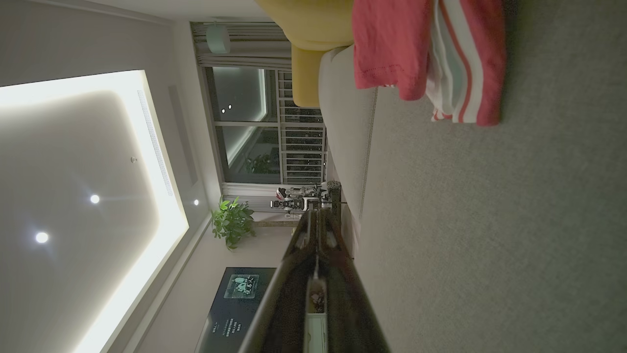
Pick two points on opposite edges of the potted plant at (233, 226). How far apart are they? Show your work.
True size ~ 74.3 cm
Edge pixels: (231, 202), (235, 248)
Size in pixels = sqrt((235 - 231)**2 + (248 - 202)**2) = 46 px
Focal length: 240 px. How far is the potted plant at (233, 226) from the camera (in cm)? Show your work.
Depth = focal length * true size / size in pixels = 240 * 74.3 / 46 = 387.7 cm
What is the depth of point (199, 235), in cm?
394.5
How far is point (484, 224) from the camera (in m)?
0.164
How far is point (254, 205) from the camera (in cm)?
448.5
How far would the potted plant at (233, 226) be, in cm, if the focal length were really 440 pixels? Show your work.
Depth = focal length * true size / size in pixels = 440 * 74.3 / 46 = 710.7 cm
